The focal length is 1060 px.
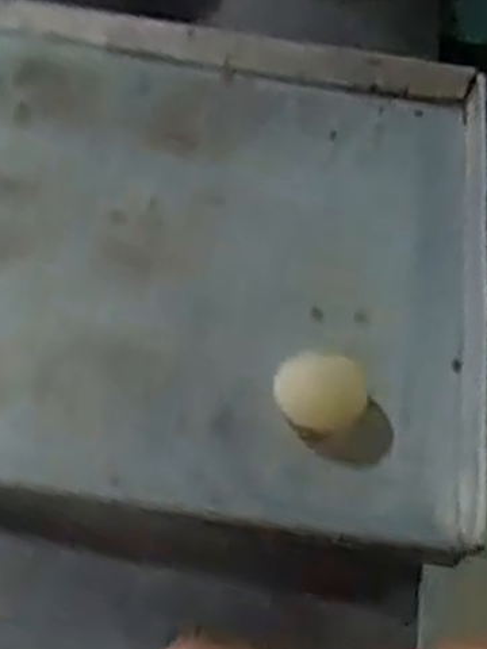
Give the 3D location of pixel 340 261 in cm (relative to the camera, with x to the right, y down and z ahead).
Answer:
(6.6, -4.3, 74.0)

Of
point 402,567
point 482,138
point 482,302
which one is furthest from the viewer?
point 482,138

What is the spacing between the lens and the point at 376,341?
2.330 ft

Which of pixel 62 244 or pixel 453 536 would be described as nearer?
pixel 453 536

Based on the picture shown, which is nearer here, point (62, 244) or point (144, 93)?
point (62, 244)

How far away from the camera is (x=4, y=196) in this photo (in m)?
0.779

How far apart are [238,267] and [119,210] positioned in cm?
9.7

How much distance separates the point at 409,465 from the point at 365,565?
91mm

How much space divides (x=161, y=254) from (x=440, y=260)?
0.637ft

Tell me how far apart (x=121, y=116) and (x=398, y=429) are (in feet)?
1.130

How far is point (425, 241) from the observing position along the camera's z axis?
0.770 metres

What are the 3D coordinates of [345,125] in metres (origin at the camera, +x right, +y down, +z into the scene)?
(0.081, -0.159, 0.862)

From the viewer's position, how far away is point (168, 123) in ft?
2.771

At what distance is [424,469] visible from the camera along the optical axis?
646mm

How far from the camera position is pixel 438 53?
1095 millimetres

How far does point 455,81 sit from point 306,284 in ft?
0.798

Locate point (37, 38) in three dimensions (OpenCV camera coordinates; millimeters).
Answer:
(-172, -238, 882)

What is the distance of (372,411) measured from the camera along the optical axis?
671 millimetres

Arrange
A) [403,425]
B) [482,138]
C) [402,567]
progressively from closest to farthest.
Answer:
[402,567], [403,425], [482,138]

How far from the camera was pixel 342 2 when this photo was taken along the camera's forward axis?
966 millimetres

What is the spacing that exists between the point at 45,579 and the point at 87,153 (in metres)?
0.352

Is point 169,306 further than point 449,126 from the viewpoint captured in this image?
No

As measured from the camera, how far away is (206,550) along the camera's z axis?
23.22 inches
